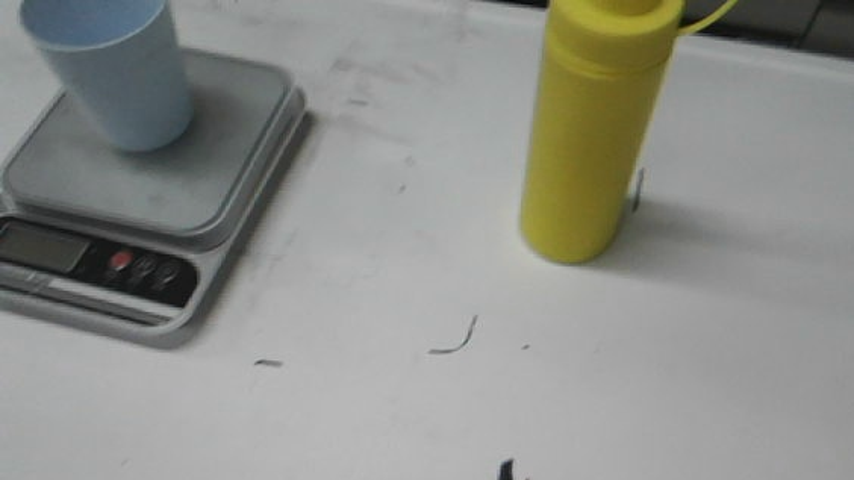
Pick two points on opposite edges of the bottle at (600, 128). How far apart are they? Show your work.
Actual size ≈ 5.9 cm
Endpoints: (533, 119), (644, 134)
Apparent size = √((644 − 533)² + (134 − 119)²) = 112 px
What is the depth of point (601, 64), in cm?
34.3
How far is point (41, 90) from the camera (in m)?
0.53
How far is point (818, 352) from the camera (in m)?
0.45
